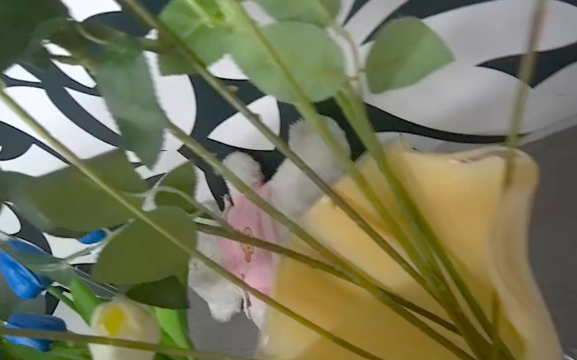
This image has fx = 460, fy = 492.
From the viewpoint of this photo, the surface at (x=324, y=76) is 8.0 in away.
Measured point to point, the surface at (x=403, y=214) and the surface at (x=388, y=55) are 2.8 in apart.
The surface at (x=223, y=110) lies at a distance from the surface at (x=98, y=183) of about 14.0 in.
